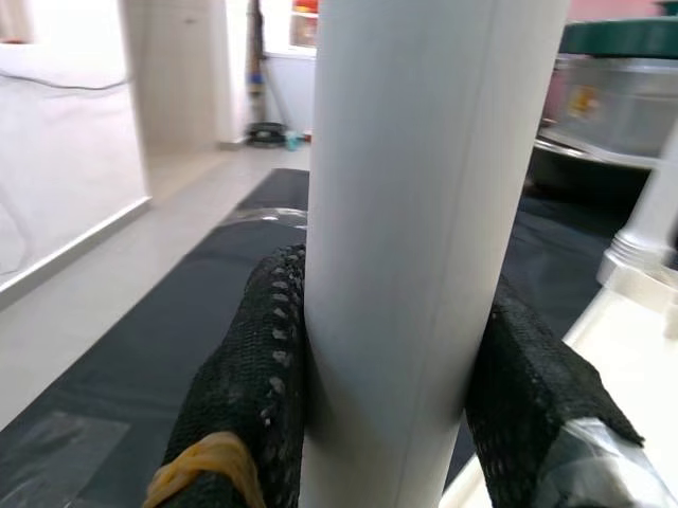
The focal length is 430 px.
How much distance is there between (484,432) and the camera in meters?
0.070

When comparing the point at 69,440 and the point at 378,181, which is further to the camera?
the point at 69,440

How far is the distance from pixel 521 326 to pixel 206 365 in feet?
0.159

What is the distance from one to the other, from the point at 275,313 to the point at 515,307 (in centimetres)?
4.0

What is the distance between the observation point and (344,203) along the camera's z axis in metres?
0.060

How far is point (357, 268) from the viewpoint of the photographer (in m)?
0.061

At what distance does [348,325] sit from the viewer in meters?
0.064

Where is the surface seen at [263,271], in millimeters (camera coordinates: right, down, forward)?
(-15, 4, 79)

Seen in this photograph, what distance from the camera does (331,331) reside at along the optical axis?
0.218 feet

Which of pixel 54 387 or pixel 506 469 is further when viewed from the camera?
pixel 54 387

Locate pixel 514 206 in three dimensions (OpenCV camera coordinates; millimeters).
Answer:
(24, -6, 62)

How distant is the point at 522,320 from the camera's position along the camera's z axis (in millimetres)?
69

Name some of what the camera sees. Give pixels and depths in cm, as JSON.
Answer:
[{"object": "leg", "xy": [424, 211], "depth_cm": 5.7}]

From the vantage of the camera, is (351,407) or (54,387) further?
(54,387)

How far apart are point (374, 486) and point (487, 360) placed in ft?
0.101

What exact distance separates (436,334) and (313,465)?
0.038 meters

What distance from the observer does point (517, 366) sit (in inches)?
2.48

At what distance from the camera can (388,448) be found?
0.073 meters
